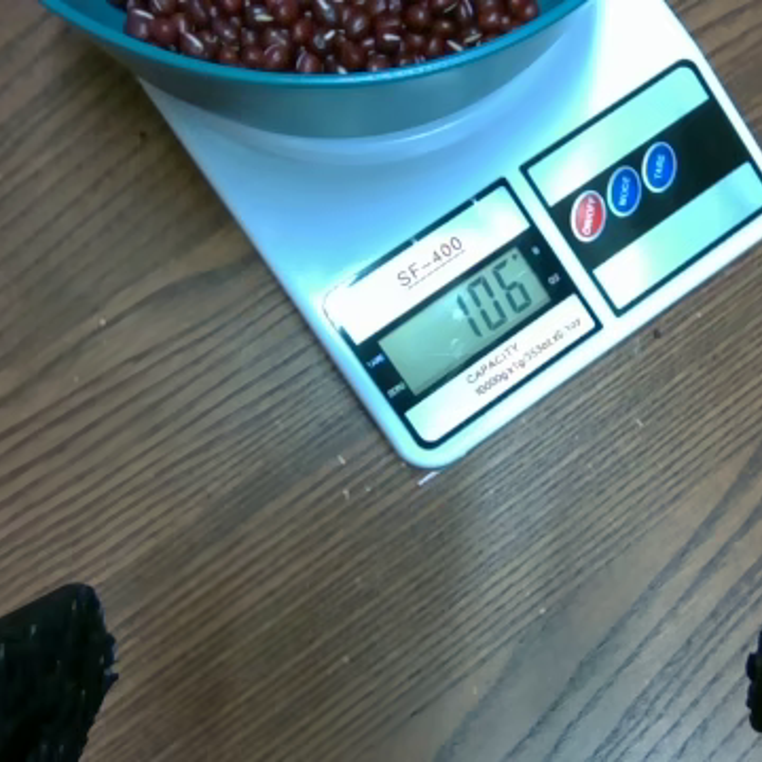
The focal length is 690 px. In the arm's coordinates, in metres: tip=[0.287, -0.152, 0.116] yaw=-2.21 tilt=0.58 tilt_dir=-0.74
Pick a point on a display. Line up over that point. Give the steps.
Display: at (479, 310)
Spot straight below the gripper: (416, 534)
Error right in the image ≈ 0.017 m
Error up in the image ≈ 0.069 m
Image right, in the arm's axes = (cos(yaw), sin(yaw)) = (cos(-2.21), sin(-2.21)) = (-0.597, -0.803)
Image up, in the arm's axes = (-sin(yaw), cos(yaw)) = (0.803, -0.597)
Move = error right × image right + error up × image up = 0.017 × (-0.597, -0.803) + 0.069 × (0.803, -0.597) = (0.045, -0.055) m
Target = tip + move = (0.287, -0.152) + (0.045, -0.055) = (0.332, -0.207) m
Distance to move = √(0.045² + (-0.055)²) = 0.071 m
Lined up already (within 0.02 m)? 0.071 ≥ 0.02, so no
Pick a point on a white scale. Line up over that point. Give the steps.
White scale: at (479, 242)
Spot straight below the gripper: (416, 534)
Error right in the image ≈ 0.017 m
Error up in the image ≈ 0.088 m
Image right, in the arm's axes = (cos(yaw), sin(yaw)) = (cos(-2.21), sin(-2.21)) = (-0.597, -0.803)
Image up, in the arm's axes = (-sin(yaw), cos(yaw)) = (0.803, -0.597)
Move = error right × image right + error up × image up = 0.017 × (-0.597, -0.803) + 0.088 × (0.803, -0.597) = (0.061, -0.066) m
Target = tip + move = (0.287, -0.152) + (0.061, -0.066) = (0.348, -0.218) m
Distance to move = √(0.061² + (-0.066)²) = 0.090 m
Lined up already (within 0.02 m)? 0.090 ≥ 0.02, so no
